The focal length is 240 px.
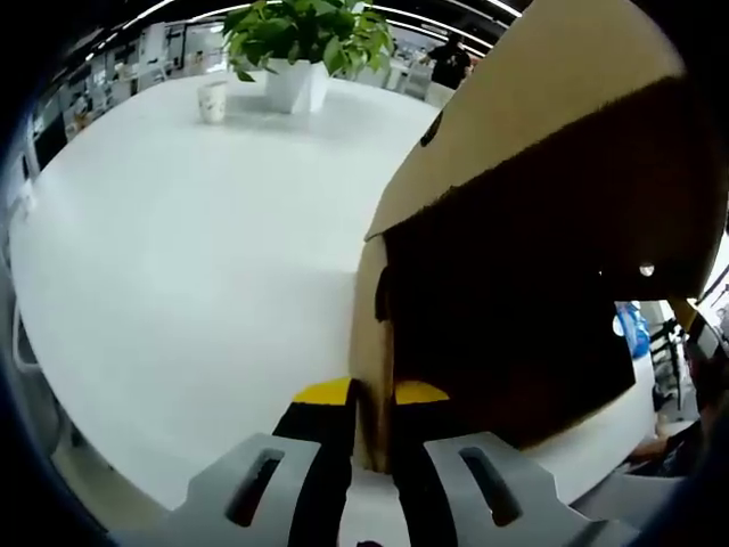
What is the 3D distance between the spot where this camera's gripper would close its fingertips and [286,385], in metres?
0.069

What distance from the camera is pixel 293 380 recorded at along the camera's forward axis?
0.499 feet

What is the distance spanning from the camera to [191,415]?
111 mm

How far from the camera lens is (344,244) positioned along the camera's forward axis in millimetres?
237

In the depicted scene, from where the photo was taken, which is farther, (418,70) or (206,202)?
(418,70)

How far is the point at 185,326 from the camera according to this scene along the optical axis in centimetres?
14.6

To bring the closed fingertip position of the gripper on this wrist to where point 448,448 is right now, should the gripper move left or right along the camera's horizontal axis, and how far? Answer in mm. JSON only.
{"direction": "right", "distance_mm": 25}

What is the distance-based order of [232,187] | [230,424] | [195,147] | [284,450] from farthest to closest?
[195,147] → [232,187] → [230,424] → [284,450]

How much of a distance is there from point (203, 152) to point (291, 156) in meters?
0.155

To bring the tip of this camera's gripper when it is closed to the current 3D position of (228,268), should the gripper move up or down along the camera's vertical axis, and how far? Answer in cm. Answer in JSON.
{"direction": "up", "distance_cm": 5.4}

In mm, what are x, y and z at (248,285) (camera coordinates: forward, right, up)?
(184, -104, -11)

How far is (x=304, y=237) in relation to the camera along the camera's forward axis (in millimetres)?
228

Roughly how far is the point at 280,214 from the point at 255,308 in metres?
0.109

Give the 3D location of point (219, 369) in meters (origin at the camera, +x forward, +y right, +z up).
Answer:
(0.138, -0.111, -0.071)

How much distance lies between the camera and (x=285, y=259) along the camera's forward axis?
209 mm

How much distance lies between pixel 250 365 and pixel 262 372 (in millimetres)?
11

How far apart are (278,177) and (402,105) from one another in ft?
2.044

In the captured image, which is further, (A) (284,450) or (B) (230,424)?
(B) (230,424)

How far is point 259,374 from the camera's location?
0.482 feet

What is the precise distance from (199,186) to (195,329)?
0.635 feet

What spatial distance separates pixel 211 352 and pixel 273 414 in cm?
6.5

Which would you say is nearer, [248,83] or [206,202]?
[206,202]

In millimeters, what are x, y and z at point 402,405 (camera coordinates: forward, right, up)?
(81, 11, -51)

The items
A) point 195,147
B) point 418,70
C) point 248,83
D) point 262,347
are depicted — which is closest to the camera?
point 262,347

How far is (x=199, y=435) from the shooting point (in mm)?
105

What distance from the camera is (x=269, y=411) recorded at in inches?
5.26

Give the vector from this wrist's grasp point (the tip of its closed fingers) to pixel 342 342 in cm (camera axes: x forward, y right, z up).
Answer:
(5.5, -2.1, -0.3)
